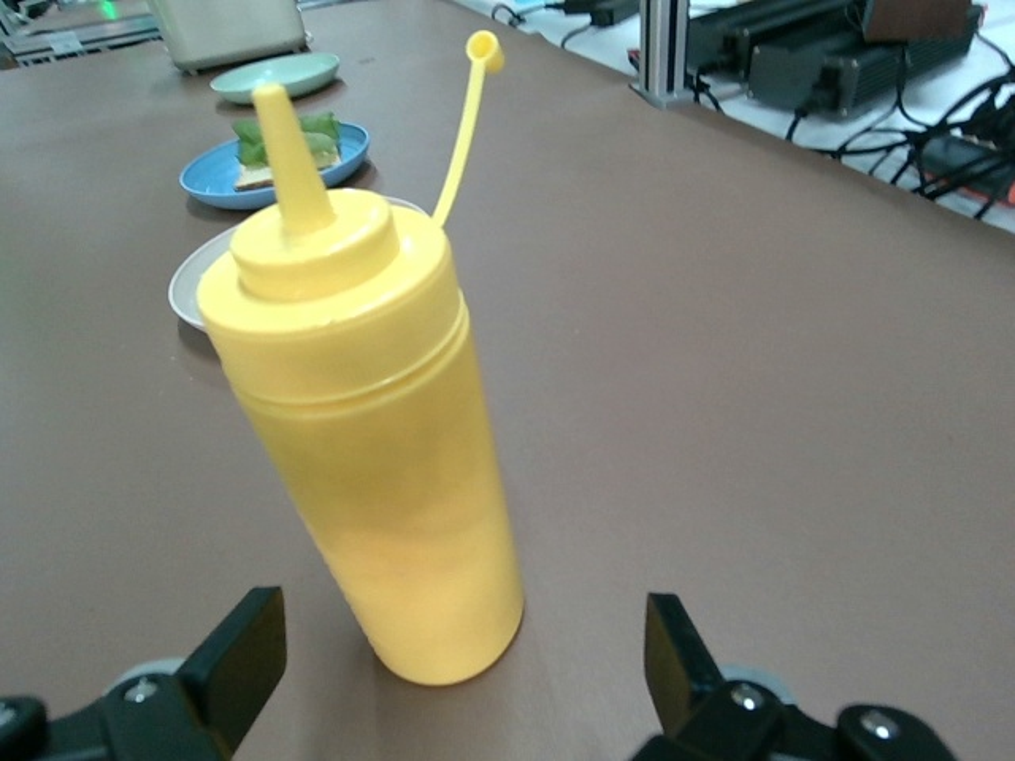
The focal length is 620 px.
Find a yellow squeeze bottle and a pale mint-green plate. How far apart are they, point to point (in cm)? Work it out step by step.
Yellow squeeze bottle: at (333, 305), depth ~ 12.9 cm
Pale mint-green plate: at (305, 72), depth ~ 95.6 cm
Offset across the image ~ 55.2 cm
Depth offset = 95.6 - 12.9 = 82.7 cm
Straight-line distance = sqrt(offset across the image**2 + depth offset**2) = sqrt(55.2**2 + 82.7**2) = 99.4 cm
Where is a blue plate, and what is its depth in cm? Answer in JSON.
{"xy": [210, 175], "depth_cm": 65.2}
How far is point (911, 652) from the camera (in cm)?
21.6
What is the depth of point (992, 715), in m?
0.199
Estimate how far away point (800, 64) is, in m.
0.626
